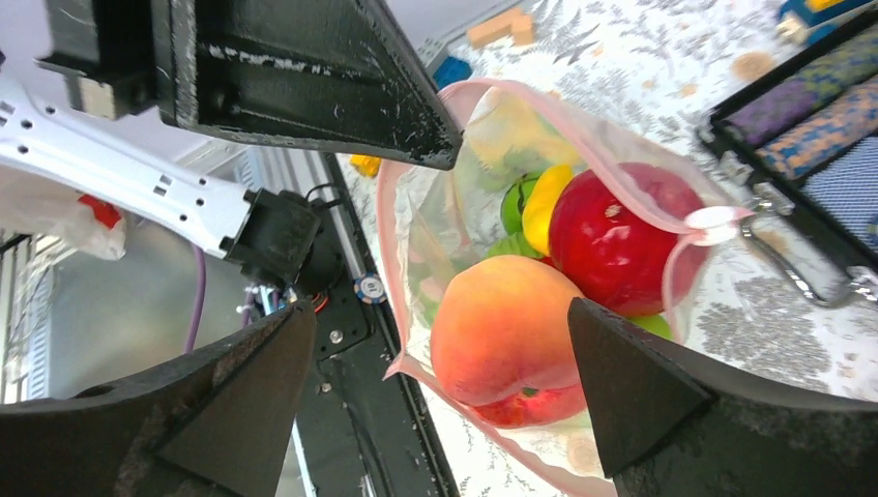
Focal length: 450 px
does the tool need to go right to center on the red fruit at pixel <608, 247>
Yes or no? Yes
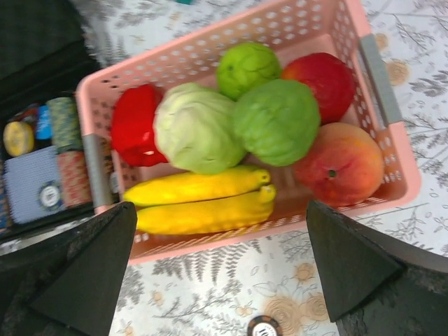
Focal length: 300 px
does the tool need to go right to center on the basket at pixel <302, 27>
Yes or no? Yes
